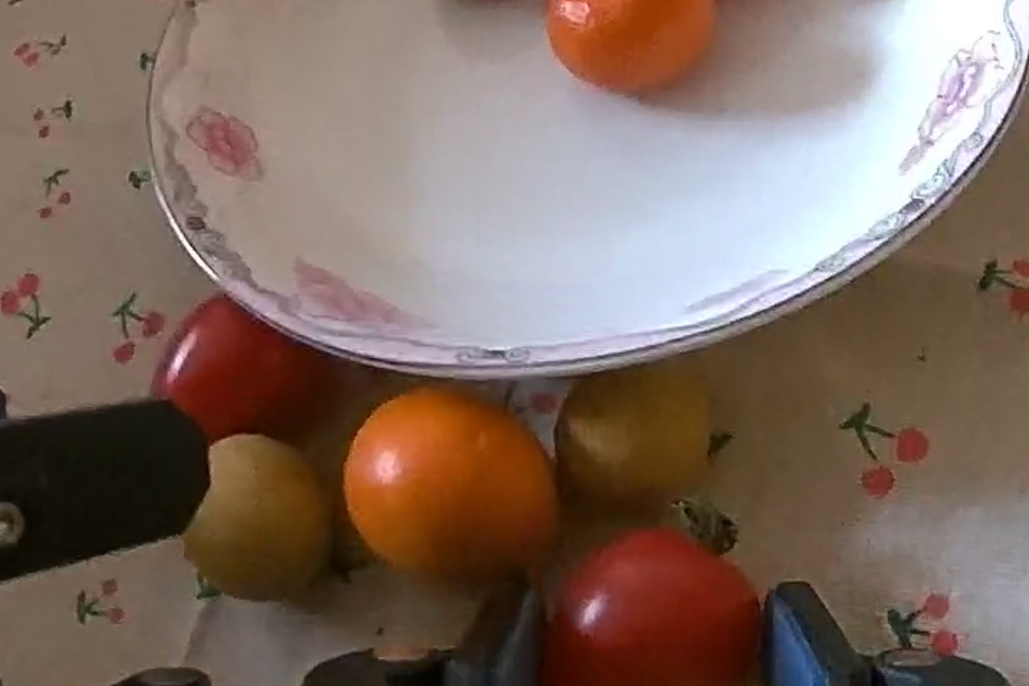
1. After a 90-degree counterclockwise rotation of the image, is the mandarin located at <634, 16> positioned below or above the orange located at <450, 489>?
above
2. Does a tool sliding straight from the red tomato located at <650, 639> to the orange located at <450, 489> move toward the image's left edge?
yes
